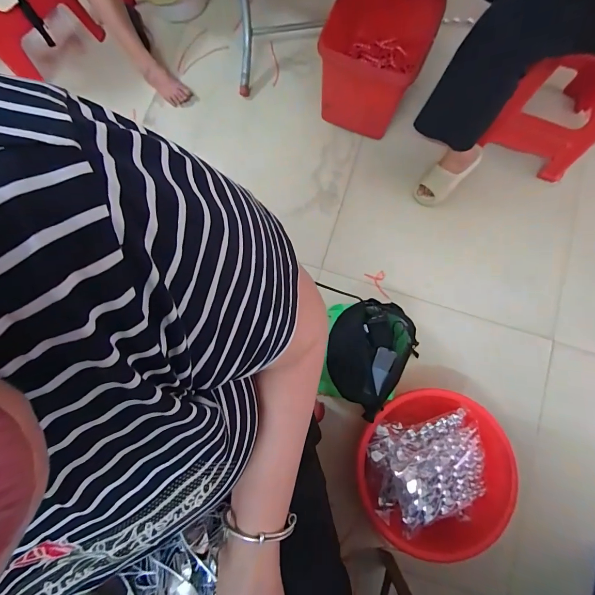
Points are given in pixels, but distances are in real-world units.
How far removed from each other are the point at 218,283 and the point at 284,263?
0.079 meters

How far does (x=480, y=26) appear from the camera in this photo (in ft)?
2.367

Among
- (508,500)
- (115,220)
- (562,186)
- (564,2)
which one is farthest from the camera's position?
(562,186)

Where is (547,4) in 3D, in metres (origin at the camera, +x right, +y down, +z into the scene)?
(0.508, -0.595, 0.668)

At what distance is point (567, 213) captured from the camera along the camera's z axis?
49.48 inches

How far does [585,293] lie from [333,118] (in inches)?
61.86

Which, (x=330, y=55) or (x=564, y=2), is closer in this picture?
(x=564, y=2)

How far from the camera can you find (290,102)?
4.044 feet

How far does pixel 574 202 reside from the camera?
49.91 inches

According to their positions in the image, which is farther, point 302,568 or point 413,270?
point 413,270

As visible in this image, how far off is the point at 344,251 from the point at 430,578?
103.9cm

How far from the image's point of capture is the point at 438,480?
83.8cm

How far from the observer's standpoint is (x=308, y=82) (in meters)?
1.248

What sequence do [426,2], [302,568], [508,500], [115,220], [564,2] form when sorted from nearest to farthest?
[115,220], [302,568], [564,2], [508,500], [426,2]

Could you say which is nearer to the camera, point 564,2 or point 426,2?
point 564,2

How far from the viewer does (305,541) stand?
1.444 ft

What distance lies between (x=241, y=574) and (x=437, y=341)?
3.041 ft

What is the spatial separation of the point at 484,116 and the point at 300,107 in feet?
2.070

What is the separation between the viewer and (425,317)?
42.35 inches

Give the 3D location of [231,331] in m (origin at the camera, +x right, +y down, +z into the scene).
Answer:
(-0.035, 0.018, 0.177)

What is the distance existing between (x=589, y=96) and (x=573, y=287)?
93.0 centimetres

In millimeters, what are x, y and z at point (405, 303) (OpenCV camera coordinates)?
(359, 21, 1093)

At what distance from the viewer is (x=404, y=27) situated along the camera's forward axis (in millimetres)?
1081
